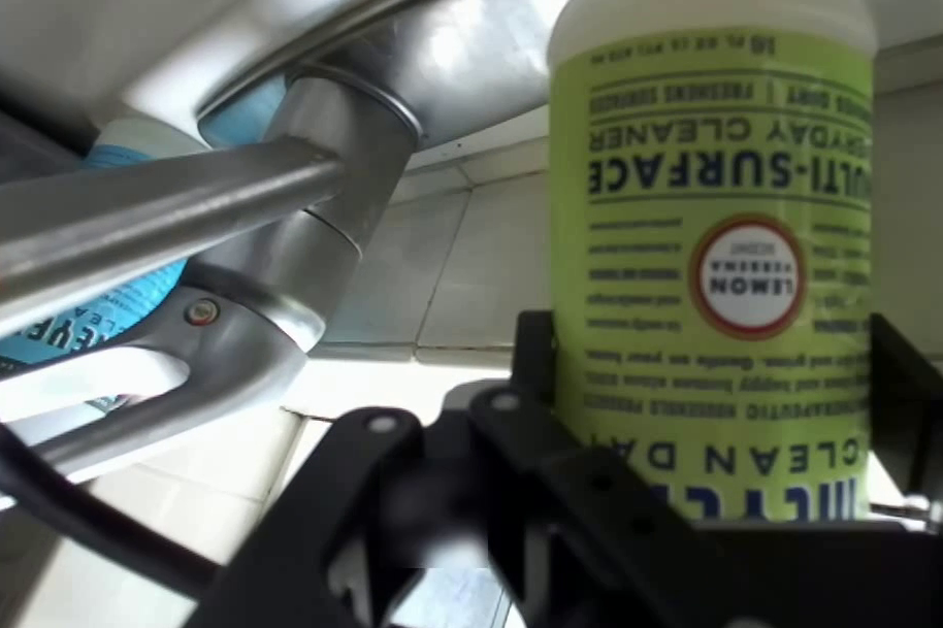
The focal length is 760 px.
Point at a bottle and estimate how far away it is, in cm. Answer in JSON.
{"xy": [709, 55], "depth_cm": 12.9}
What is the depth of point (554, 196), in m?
0.151
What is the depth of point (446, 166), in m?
0.324
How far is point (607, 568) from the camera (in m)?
0.082
